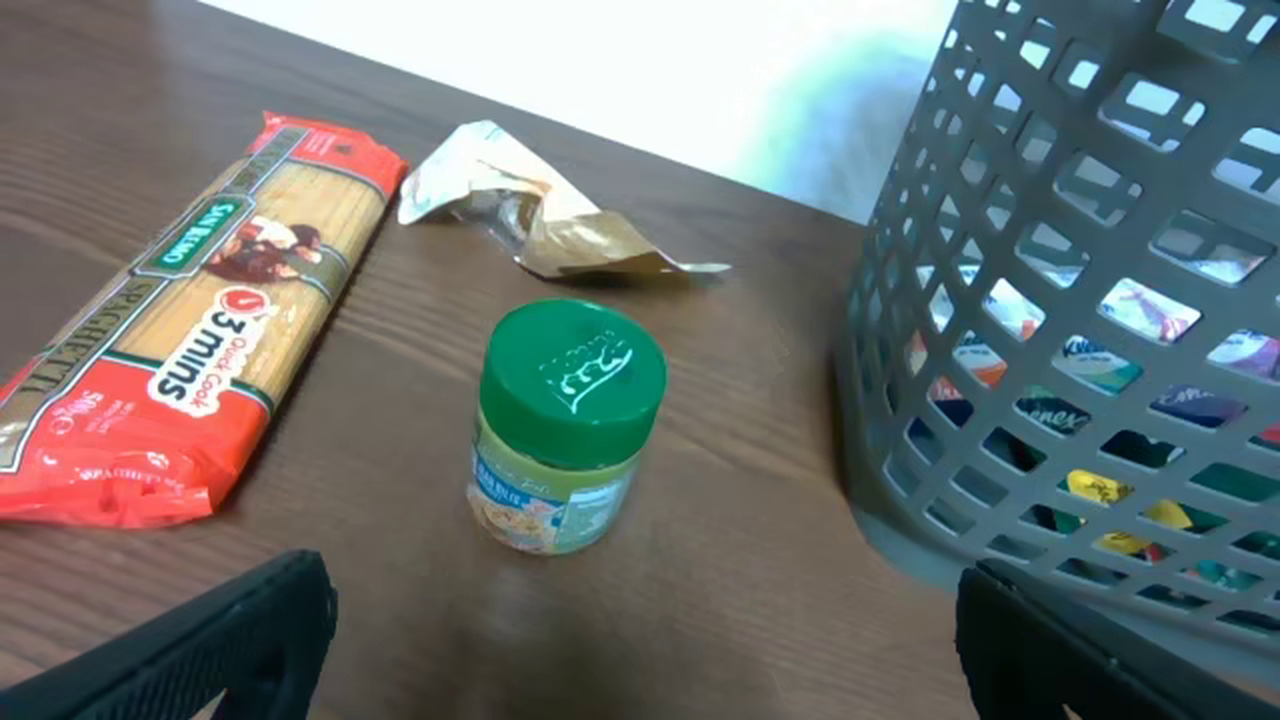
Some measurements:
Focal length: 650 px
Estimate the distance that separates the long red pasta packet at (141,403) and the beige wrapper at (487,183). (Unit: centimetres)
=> 23 centimetres.
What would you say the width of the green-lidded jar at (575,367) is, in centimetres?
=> 6 centimetres.
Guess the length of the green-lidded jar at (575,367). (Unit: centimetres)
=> 10 centimetres.
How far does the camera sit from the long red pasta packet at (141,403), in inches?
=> 9 inches.
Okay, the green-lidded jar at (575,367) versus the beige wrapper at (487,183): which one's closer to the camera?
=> The green-lidded jar.
